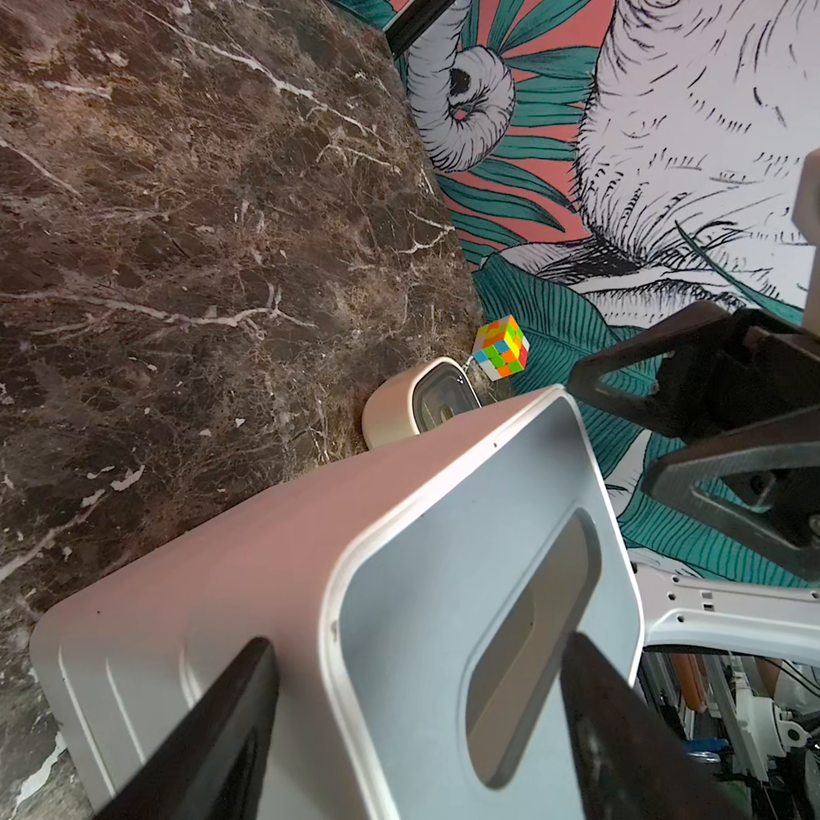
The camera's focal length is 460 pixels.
### need width of the multicoloured cube
(in millimeters) Tell me briefly.
The real width of the multicoloured cube is roughly 73 millimetres.

### Compute the depth of the multicoloured cube in camera coordinates. (in millimeters) Tell me briefly.
Looking through the camera, the multicoloured cube is about 631 millimetres away.

